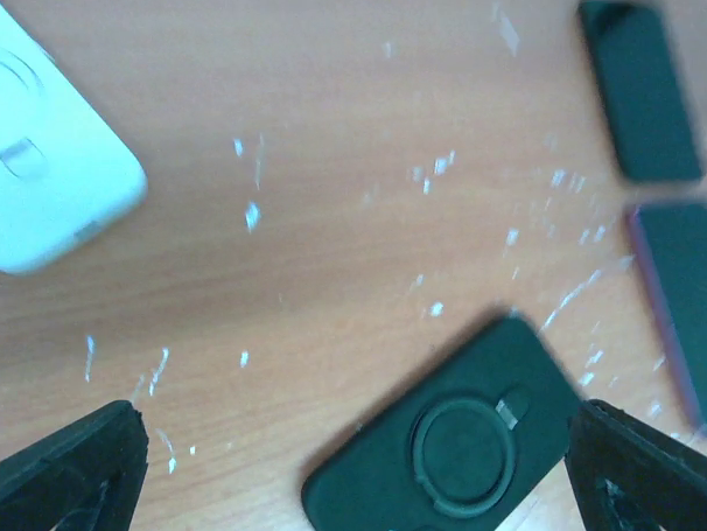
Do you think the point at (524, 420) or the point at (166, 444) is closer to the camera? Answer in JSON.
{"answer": "point at (166, 444)"}
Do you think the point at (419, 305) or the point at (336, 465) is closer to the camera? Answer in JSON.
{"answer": "point at (336, 465)"}
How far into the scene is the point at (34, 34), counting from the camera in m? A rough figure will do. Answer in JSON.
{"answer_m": 0.22}
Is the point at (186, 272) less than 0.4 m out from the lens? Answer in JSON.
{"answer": true}
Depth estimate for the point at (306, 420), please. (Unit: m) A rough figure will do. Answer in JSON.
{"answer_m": 0.22}
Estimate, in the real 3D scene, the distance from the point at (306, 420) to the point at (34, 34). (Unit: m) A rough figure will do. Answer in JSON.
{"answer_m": 0.23}
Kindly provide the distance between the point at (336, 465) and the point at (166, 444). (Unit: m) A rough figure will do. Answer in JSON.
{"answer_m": 0.08}
